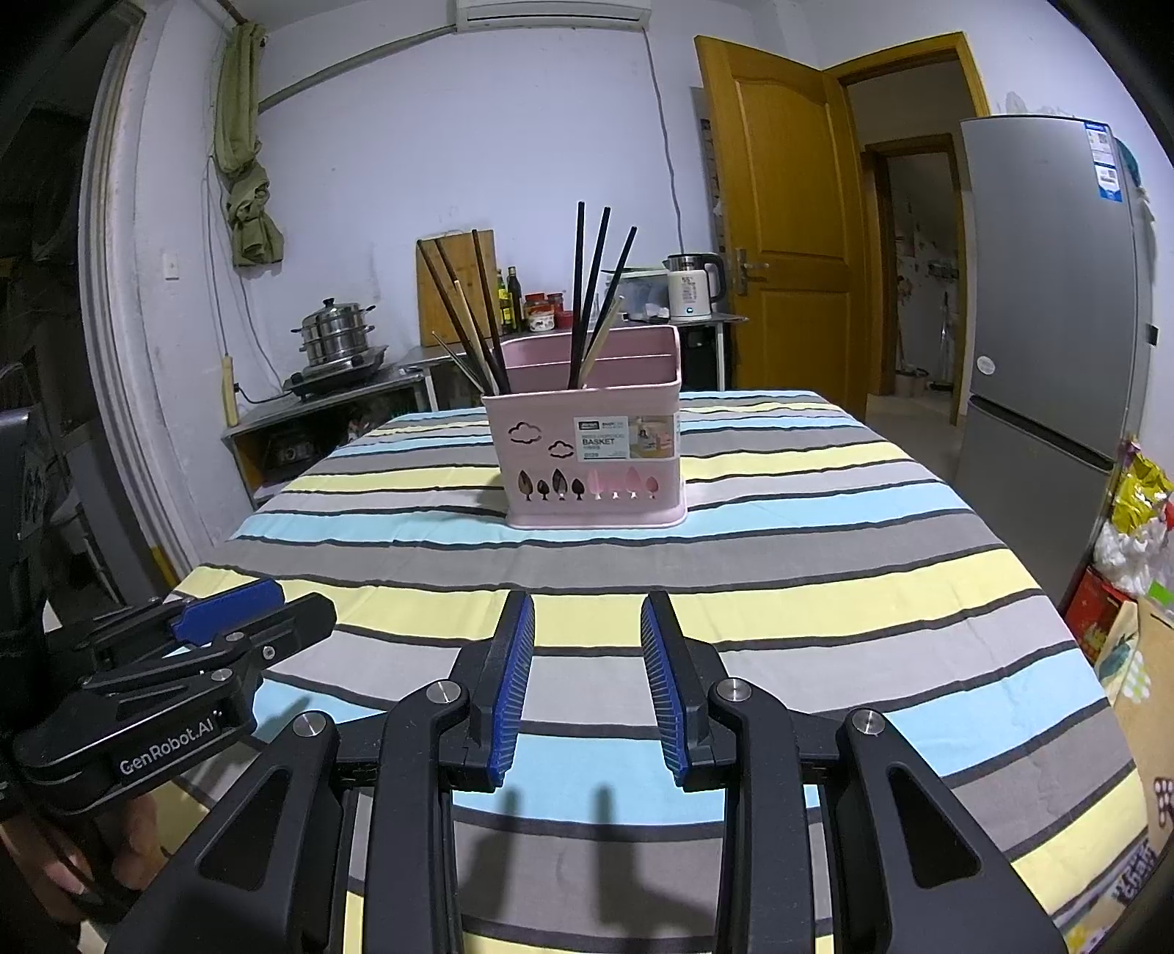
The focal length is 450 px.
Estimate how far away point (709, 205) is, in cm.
167.9
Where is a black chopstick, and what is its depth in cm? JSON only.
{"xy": [503, 372], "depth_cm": 32.8}
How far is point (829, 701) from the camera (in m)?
0.177
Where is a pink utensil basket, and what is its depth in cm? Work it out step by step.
Position in the image: (588, 459)
Endpoints: (491, 433), (678, 425)
Apparent span = sqrt((678 - 491)**2 + (433 - 425)**2) = 187 px
Actual span ~ 13.8 cm
Depth = focal length * actual span / apparent span = 450 * 13.8 / 187 = 33.2 cm
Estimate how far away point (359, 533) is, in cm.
37.6
